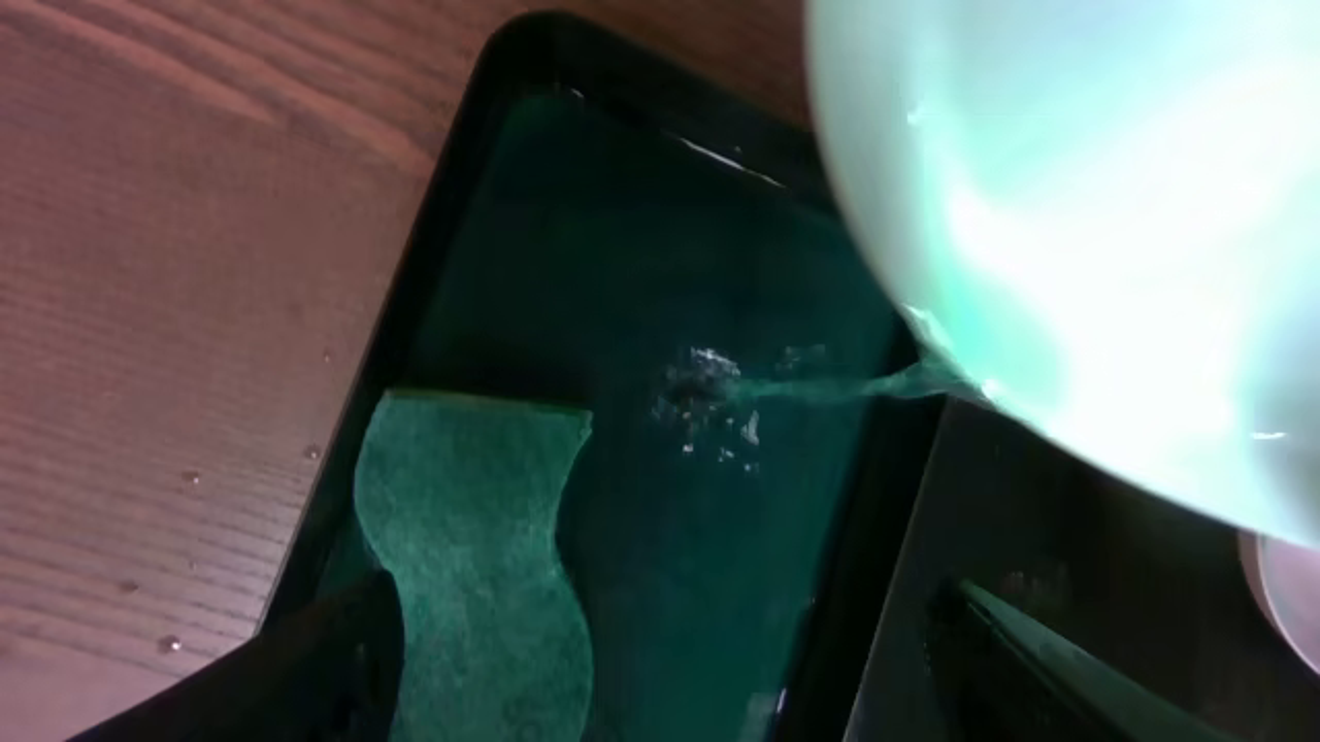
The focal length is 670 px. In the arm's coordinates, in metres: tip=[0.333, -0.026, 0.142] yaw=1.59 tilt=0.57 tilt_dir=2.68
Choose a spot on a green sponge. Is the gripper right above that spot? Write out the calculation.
Green sponge: at (475, 547)
Where the gripper would land: (550, 490)
Error right in the picture ≈ -0.023 m
Error up in the picture ≈ -0.018 m
Picture right, in the arm's axes = (cos(yaw), sin(yaw)) = (cos(1.59), sin(1.59)) = (-0.019, 1.000)
Picture up, in the arm's axes = (-sin(yaw), cos(yaw)) = (-1.000, -0.019)
Move = error right × picture right + error up × picture up = -0.023 × (-0.019, 1.000) + (-0.018) × (-1.000, -0.019) = (0.018, -0.023) m
Goal = tip + move = (0.333, -0.026) + (0.018, -0.023) = (0.351, -0.049) m
Length of the move = √(0.018² + (-0.023)²) = 0.029 m
Lined up (within 0.02 m)? 0.029 ≥ 0.02, so no
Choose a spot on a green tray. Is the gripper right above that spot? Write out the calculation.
Green tray: at (681, 268)
Where the gripper would land: (550, 490)
Error right in the picture ≈ 0.052 m
Error up in the picture ≈ 0.079 m
Picture right, in the arm's axes = (cos(yaw), sin(yaw)) = (cos(1.59), sin(1.59)) = (-0.019, 1.000)
Picture up, in the arm's axes = (-sin(yaw), cos(yaw)) = (-1.000, -0.019)
Move = error right × picture right + error up × picture up = 0.052 × (-0.019, 1.000) + 0.079 × (-1.000, -0.019) = (-0.080, 0.050) m
Goal = tip + move = (0.333, -0.026) + (-0.080, 0.050) = (0.253, 0.024) m
Length of the move = √((-0.080)² + 0.050²) = 0.094 m
Lined up (within 0.02 m)? 0.094 ≥ 0.02, so no
